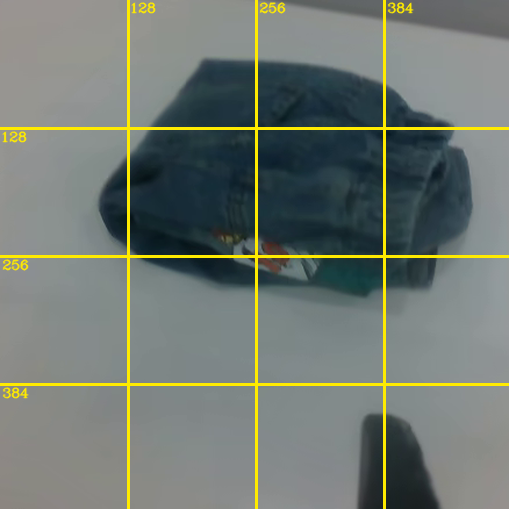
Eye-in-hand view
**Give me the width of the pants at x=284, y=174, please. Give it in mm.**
267 millimetres

